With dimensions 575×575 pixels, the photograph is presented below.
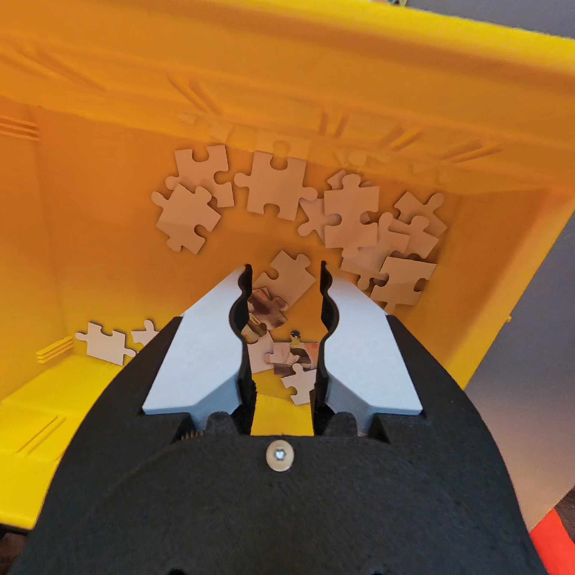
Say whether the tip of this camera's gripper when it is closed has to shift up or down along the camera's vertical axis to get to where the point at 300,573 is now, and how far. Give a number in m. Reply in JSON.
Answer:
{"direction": "down", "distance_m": 0.058}

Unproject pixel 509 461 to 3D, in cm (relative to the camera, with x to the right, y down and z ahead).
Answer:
(19.7, 15.4, 21.4)

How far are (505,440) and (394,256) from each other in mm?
198

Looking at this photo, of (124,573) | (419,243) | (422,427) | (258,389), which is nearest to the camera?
(124,573)

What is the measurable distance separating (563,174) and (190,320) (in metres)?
0.142

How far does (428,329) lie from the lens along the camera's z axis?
0.485ft

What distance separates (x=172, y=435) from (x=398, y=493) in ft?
0.163

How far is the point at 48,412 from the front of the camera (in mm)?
165

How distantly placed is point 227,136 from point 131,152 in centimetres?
6.8

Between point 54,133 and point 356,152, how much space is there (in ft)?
0.588

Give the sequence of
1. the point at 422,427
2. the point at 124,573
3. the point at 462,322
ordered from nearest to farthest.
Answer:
the point at 124,573
the point at 422,427
the point at 462,322

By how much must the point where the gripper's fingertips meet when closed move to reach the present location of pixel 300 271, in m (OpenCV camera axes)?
(0.009, 0.004, 0.011)

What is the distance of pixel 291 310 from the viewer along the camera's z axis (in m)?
0.176

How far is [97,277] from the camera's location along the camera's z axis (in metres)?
0.180

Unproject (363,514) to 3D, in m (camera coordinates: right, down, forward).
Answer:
(0.013, 0.040, 0.043)

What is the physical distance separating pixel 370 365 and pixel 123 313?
19.3 cm

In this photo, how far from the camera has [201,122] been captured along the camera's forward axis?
108mm

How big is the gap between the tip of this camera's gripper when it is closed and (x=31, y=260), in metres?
0.174

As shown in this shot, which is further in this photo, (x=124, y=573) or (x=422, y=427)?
(x=422, y=427)

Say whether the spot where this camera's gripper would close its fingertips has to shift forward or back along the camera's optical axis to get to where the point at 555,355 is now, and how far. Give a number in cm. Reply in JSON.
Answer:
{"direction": "forward", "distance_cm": 2.1}

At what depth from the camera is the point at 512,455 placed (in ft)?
0.692

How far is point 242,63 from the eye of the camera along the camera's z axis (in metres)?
0.060

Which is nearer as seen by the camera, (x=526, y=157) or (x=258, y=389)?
(x=526, y=157)

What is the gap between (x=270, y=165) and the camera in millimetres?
142

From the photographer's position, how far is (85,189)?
157mm

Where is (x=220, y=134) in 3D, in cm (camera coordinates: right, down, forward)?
(-3.3, -7.6, 12.0)

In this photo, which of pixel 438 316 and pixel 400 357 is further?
pixel 438 316
